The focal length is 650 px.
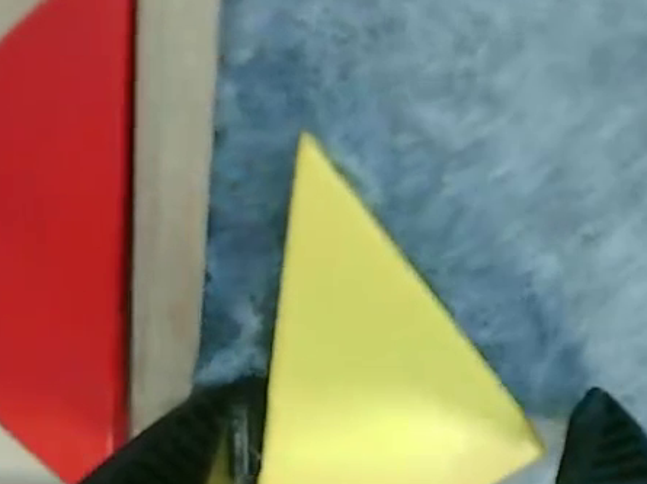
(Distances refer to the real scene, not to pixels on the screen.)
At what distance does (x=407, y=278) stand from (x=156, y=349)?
1.68 inches

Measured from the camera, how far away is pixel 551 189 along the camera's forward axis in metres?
0.107

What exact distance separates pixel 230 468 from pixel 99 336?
0.099ft

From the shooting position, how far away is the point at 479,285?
11.2cm

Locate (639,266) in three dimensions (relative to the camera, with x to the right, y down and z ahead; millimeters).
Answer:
(53, 4, 111)

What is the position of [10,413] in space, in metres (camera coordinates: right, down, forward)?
(-0.052, 0.029, 0.108)

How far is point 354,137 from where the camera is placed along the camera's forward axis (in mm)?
104

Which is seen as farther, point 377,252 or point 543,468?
point 543,468

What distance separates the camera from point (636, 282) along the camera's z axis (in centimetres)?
11.2

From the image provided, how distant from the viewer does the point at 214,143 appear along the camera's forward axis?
10.4cm

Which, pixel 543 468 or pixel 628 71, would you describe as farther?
pixel 543 468

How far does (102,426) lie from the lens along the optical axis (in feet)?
0.358

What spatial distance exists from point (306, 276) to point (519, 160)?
3.8cm

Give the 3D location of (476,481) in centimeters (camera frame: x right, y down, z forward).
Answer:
(2.6, 4.1, 11.2)

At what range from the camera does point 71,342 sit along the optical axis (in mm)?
104

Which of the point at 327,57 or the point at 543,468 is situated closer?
the point at 327,57

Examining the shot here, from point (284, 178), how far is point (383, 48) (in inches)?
0.97

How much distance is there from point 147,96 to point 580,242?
7.2 cm

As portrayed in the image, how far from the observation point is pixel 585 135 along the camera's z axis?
0.341 feet

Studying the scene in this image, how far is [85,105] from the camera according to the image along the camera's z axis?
9.2 centimetres

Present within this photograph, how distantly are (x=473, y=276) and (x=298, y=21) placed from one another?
0.050m
